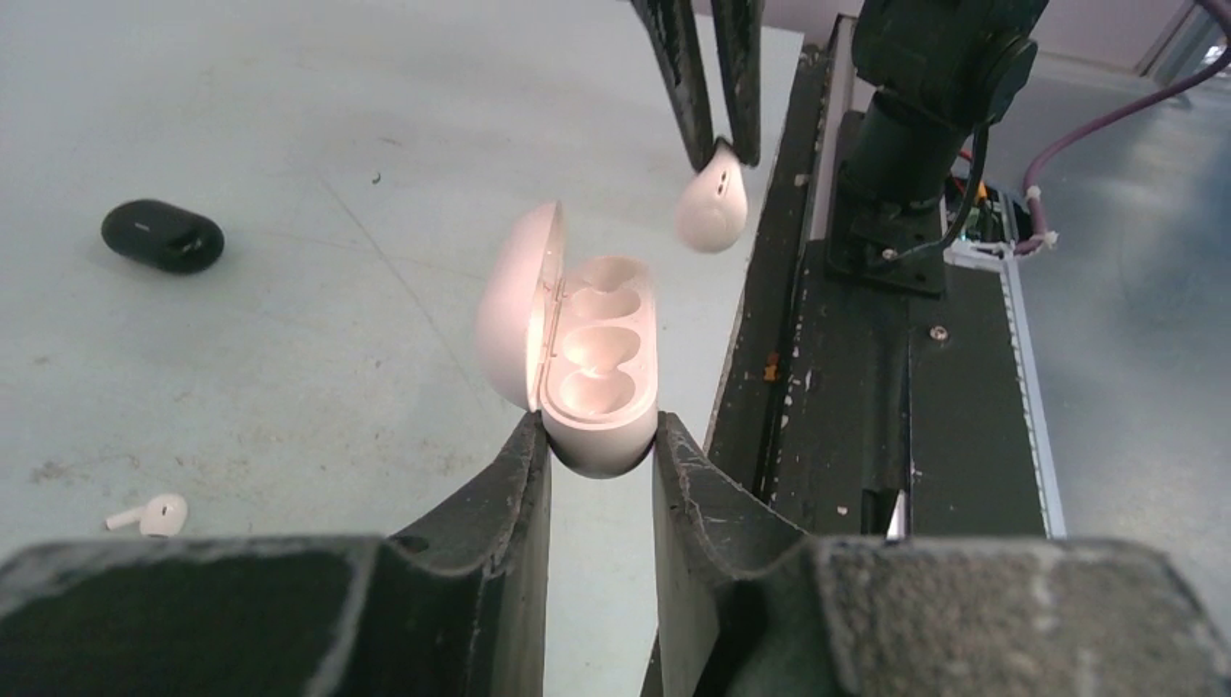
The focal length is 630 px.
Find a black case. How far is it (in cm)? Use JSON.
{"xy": [163, 235], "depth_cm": 33.5}
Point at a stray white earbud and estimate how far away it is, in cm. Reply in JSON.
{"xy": [150, 513], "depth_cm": 24.4}
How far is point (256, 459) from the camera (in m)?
0.275
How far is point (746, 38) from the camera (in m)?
0.113
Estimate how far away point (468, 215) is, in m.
0.396
